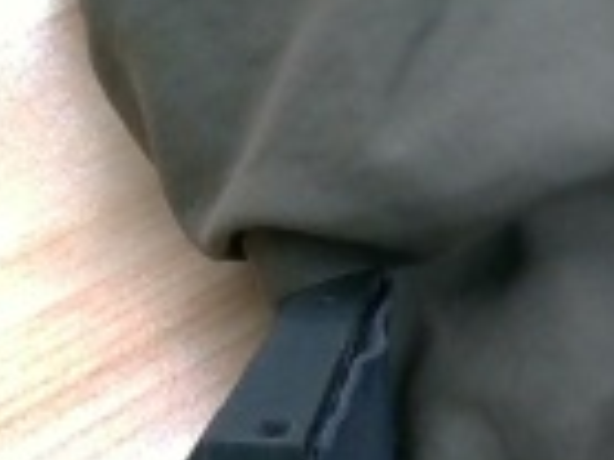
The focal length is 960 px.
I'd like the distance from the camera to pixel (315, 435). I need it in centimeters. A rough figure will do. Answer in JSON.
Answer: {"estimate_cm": 7}
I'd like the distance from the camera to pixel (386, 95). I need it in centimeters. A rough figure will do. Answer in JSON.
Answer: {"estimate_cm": 9}
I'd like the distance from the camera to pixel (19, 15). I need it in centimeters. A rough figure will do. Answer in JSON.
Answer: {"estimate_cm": 14}
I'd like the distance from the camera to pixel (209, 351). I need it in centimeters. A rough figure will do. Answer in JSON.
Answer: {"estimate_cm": 12}
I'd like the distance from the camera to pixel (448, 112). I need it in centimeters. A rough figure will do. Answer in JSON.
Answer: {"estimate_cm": 9}
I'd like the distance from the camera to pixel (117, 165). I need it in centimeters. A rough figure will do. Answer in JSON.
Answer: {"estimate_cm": 13}
